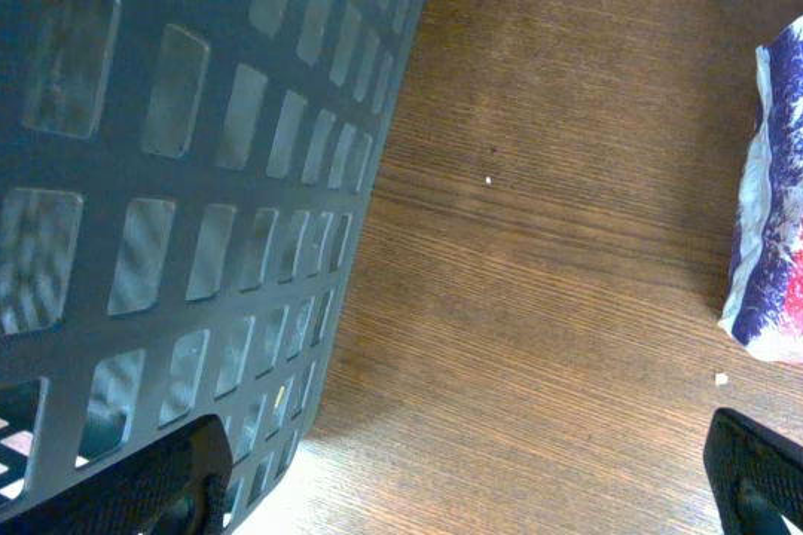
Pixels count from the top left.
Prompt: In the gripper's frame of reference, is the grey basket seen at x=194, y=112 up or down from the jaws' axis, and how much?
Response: It's 0.056 m up in the gripper's frame.

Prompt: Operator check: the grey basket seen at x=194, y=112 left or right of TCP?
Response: Left, no doubt.

